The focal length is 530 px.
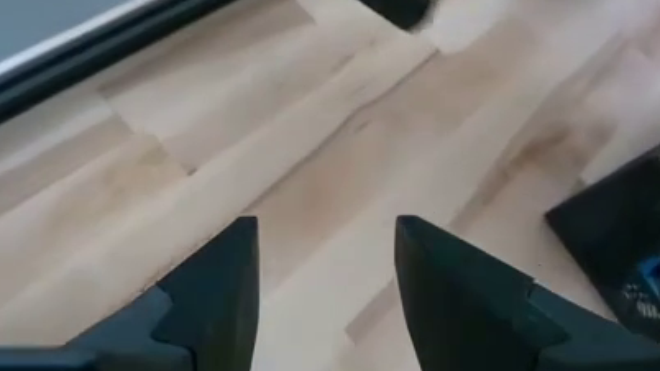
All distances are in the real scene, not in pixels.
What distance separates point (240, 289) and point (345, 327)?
0.831 ft

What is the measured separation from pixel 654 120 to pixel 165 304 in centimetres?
50.7

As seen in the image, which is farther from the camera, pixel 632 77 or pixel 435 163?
pixel 632 77

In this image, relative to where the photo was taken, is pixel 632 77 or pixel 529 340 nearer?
pixel 529 340

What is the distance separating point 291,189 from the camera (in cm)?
35.1

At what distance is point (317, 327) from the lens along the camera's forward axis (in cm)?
31.9

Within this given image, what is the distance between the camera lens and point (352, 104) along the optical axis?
39.2cm

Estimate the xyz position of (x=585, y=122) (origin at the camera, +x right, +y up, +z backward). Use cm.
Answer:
(20.7, 5.2, -45.0)

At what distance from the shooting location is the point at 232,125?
1.171 feet

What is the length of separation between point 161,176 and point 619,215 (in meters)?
0.291

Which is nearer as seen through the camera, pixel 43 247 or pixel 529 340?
pixel 529 340

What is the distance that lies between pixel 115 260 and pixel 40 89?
12.3 cm

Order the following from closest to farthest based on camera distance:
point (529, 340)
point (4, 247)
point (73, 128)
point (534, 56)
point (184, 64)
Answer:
point (529, 340) < point (4, 247) < point (73, 128) < point (184, 64) < point (534, 56)

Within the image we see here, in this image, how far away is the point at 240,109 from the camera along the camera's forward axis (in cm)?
36.4

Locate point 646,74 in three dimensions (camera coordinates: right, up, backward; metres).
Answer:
(0.282, 0.100, -0.496)

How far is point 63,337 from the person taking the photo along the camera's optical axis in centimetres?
27.8

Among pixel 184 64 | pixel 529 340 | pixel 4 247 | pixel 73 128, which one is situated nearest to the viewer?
pixel 529 340

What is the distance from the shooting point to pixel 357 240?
349mm

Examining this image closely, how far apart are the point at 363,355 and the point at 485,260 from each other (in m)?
0.250

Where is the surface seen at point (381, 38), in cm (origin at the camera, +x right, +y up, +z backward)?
(4.1, 11.9, -42.8)

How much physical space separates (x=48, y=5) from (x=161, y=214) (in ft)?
4.210

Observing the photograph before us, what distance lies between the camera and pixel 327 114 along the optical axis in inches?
15.06

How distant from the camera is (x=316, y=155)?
366 millimetres
